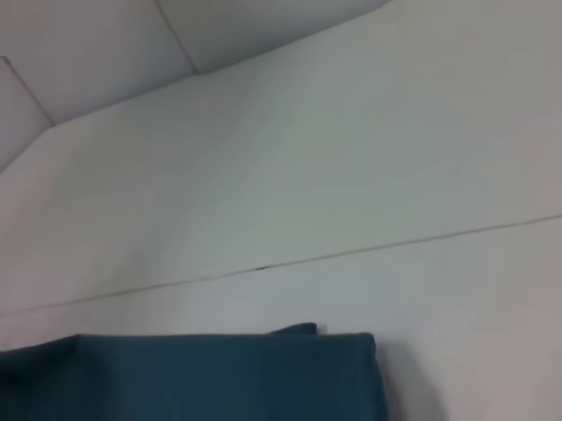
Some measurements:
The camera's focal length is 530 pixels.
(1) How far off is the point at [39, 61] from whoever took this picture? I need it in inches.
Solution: 42.5
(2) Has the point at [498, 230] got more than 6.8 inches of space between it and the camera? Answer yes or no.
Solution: Yes
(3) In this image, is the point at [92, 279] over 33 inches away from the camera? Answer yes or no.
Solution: No
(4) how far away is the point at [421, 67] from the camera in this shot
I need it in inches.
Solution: 25.0
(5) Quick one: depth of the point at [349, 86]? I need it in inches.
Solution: 26.7
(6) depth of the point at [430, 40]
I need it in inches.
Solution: 27.0
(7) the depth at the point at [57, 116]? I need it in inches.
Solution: 45.8
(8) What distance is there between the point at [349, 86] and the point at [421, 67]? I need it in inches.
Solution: 3.6
